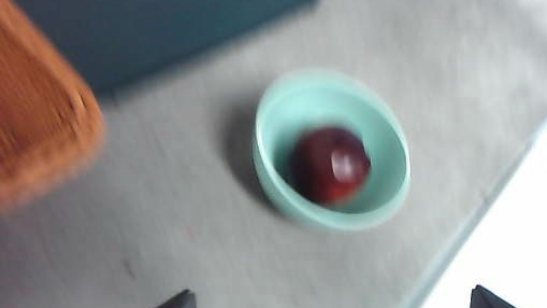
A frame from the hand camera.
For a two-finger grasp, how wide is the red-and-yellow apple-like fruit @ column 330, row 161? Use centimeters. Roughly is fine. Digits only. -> 6
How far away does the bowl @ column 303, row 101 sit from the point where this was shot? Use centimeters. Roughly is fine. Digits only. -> 38
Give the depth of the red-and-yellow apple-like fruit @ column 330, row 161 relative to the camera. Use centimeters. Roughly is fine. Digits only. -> 34
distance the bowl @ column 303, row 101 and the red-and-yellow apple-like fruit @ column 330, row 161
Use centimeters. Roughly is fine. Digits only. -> 6
